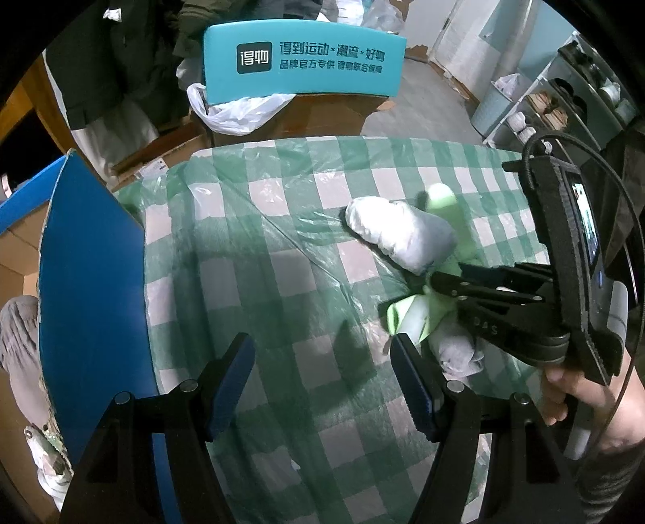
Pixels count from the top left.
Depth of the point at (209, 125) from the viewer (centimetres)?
About 31.5 cm from the camera.
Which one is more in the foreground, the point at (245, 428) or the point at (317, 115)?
The point at (245, 428).
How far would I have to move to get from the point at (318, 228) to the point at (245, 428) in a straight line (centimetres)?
Roughly 16.4 cm in a straight line.
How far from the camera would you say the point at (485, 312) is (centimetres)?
I'd say 11.7 cm.
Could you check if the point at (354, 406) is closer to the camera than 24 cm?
yes
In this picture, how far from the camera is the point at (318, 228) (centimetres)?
Somewhere near 20.3 cm.
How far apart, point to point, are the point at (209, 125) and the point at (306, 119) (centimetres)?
approx 18.4 cm
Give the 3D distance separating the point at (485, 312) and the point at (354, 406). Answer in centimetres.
Roughly 11.6 cm.
